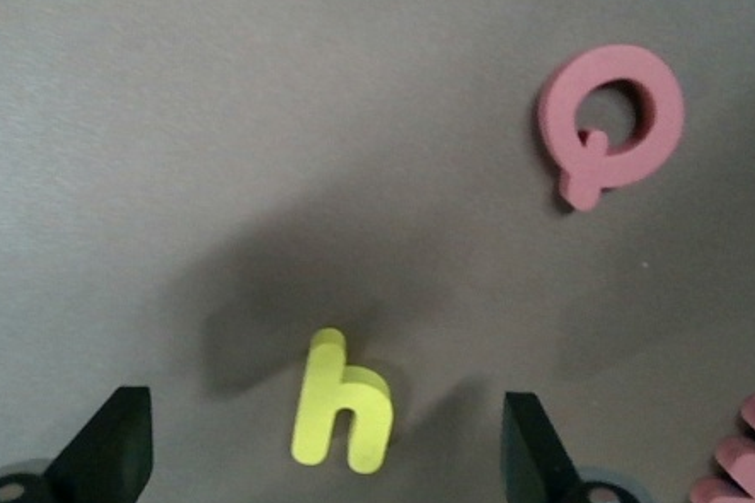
1. How far are you from the yellow letter at (334, 386)? Measure from the fingertips.
Around 12mm.
